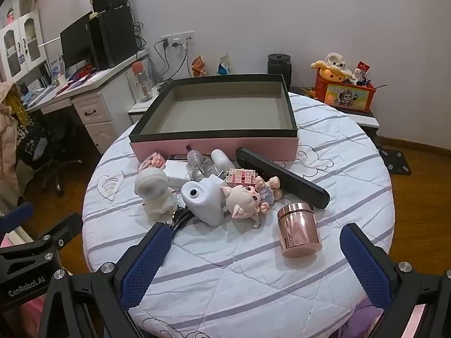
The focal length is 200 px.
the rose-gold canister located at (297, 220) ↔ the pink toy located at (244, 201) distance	6.3 centimetres
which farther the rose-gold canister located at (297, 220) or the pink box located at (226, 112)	The pink box
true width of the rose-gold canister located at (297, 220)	3.9 centimetres
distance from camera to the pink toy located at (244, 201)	22.7 centimetres
